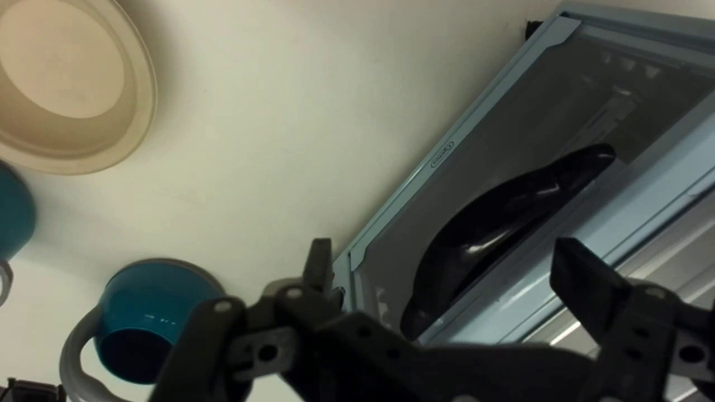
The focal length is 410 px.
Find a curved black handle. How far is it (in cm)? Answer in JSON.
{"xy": [497, 219], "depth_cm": 19.1}
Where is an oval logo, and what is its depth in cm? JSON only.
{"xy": [450, 144], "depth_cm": 32.1}
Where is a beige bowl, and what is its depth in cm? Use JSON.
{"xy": [78, 81], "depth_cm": 32.3}
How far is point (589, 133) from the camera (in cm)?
32.1
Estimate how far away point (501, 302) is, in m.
0.195
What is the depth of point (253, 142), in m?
0.359
